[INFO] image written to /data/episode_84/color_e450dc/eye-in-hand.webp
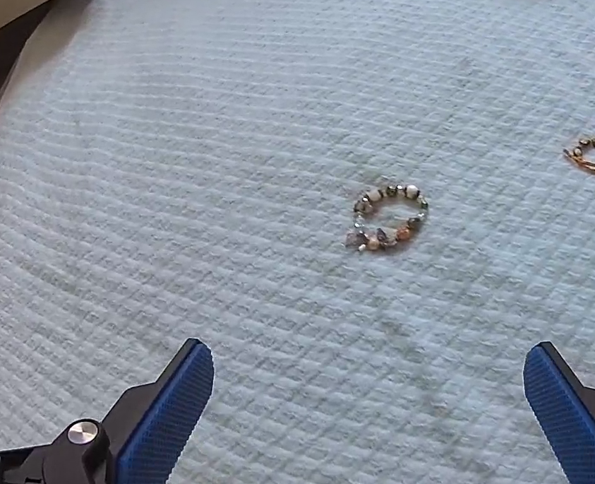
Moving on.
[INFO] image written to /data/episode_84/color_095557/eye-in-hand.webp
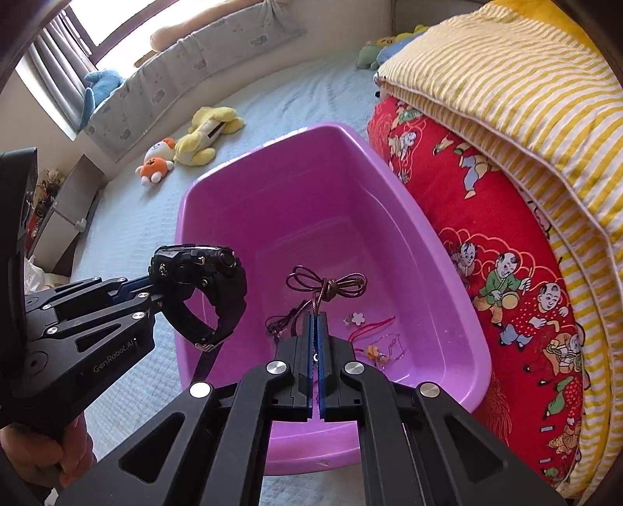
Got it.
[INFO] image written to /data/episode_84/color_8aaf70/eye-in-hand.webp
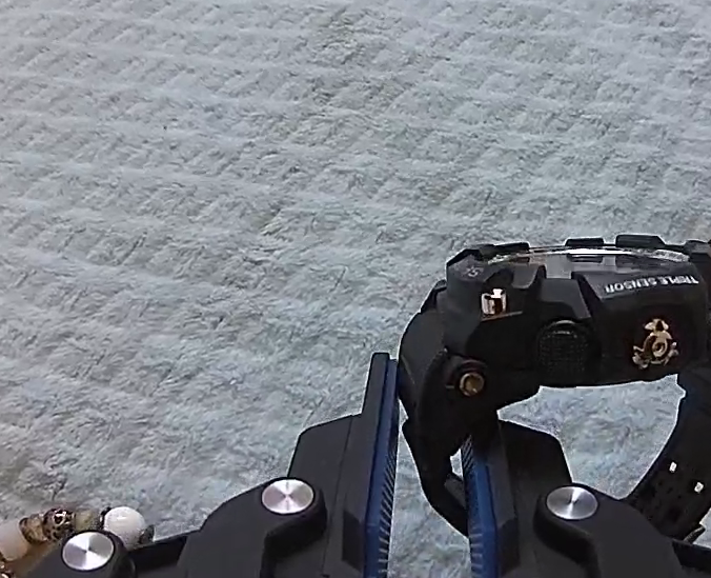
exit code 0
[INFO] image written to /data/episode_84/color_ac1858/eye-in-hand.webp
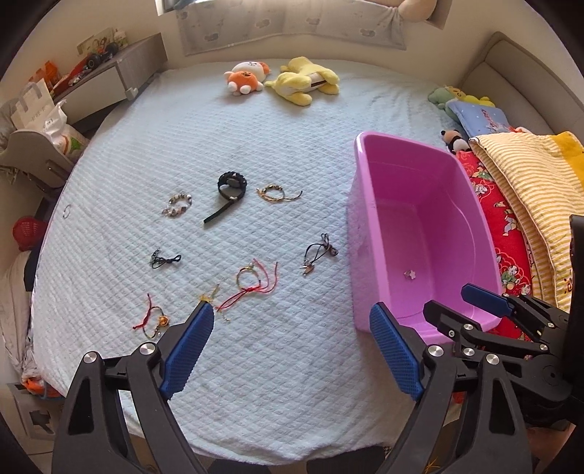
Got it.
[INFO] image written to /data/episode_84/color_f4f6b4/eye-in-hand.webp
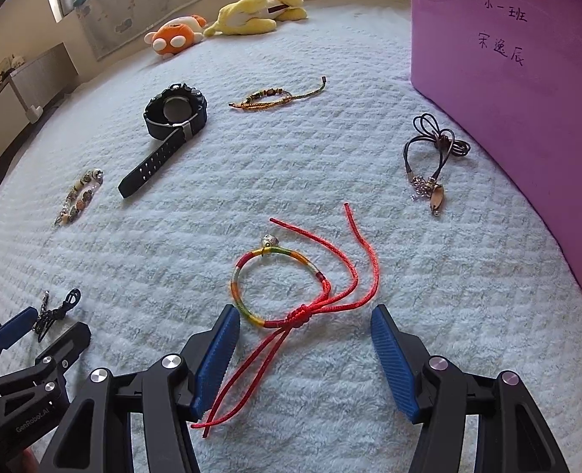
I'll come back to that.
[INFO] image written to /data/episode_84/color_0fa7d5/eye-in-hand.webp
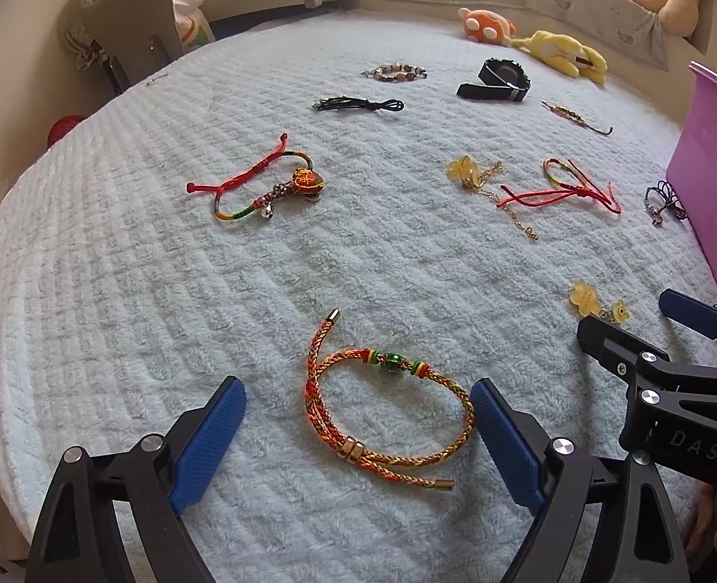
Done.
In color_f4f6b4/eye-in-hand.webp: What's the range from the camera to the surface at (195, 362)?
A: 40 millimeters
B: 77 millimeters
B
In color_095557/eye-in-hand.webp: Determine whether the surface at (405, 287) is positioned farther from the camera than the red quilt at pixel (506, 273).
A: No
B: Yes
B
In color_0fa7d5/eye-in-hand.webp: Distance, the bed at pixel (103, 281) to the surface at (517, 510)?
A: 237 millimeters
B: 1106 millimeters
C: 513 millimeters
A
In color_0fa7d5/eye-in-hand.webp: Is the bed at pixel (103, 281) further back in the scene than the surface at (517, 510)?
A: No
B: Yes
B
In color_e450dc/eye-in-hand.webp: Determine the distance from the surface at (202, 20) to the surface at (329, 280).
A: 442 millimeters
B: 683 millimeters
A
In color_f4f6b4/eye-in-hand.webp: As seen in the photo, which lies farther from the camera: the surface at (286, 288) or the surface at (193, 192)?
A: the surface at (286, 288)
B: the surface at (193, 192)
B
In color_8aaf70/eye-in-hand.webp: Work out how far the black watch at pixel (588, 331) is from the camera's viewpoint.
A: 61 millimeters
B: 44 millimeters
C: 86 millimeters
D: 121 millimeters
C
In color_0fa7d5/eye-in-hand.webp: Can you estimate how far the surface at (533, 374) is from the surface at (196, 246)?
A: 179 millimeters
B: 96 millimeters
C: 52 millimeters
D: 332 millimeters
A
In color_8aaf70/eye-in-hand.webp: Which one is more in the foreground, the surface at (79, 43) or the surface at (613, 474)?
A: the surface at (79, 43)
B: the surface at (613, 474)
B
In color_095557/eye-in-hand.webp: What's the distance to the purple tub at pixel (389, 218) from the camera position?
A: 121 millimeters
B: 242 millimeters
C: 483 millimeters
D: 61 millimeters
B
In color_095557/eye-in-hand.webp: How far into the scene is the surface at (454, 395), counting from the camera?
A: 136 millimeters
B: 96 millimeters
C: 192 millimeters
A
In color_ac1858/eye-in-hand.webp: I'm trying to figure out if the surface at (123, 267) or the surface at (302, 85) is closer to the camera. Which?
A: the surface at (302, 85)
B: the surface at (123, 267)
B
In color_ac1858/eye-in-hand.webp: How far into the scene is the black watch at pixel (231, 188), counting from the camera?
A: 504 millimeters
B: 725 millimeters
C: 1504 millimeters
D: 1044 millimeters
A
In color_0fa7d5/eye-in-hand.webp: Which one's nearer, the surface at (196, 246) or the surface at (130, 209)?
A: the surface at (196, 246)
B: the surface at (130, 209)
A
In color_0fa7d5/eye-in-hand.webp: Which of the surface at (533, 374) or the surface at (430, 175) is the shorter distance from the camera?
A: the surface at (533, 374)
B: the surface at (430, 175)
A
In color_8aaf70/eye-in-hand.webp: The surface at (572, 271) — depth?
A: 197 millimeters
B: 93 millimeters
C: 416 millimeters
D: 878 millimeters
B
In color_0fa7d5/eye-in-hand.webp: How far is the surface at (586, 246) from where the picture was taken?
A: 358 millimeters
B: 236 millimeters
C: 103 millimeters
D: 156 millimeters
D
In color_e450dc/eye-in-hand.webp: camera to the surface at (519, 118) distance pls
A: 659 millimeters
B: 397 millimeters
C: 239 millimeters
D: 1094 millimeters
B
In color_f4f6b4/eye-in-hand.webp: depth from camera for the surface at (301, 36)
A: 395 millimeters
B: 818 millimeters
A
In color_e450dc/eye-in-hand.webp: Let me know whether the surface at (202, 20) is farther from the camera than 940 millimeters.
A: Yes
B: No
B
